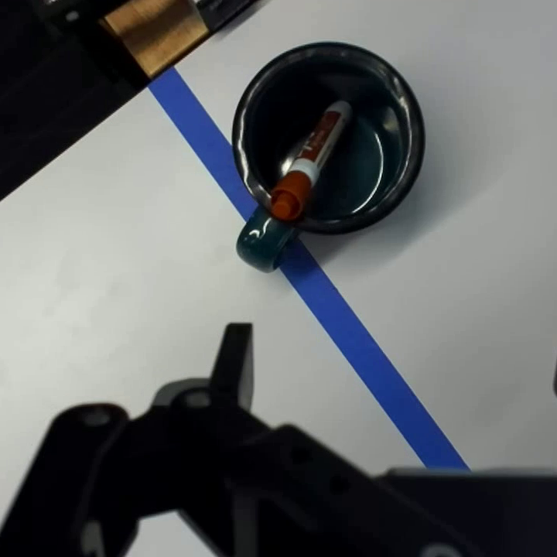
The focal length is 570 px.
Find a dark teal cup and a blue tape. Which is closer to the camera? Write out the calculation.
Dark teal cup: at (328, 72), depth: about 32.3 cm
Blue tape: at (397, 399), depth: about 39.5 cm
Depths: 32.3 < 39.5
Answer: dark teal cup
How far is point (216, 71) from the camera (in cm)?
39.5
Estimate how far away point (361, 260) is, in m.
0.394
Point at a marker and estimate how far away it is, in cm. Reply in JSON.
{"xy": [290, 192], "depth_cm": 28.7}
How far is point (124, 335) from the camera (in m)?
0.404
